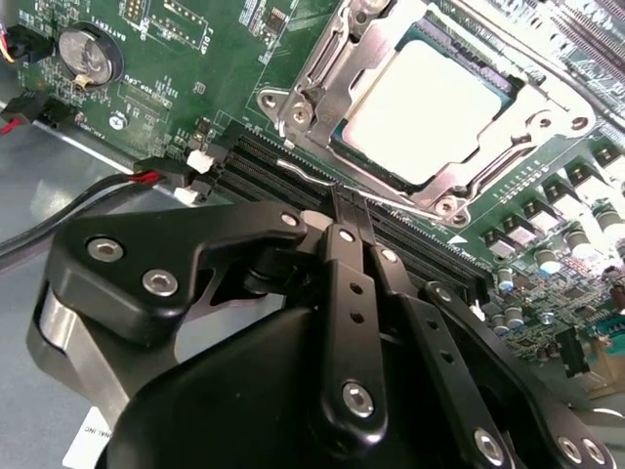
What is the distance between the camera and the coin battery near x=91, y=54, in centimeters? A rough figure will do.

~14 centimeters

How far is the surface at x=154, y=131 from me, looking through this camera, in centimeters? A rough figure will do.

~17 centimeters

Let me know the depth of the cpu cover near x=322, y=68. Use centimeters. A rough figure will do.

~13 centimeters

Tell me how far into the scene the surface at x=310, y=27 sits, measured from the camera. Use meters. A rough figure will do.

~0.13 meters

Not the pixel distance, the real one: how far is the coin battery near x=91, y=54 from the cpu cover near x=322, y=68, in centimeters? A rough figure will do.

~9 centimeters

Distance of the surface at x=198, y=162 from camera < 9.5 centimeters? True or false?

false

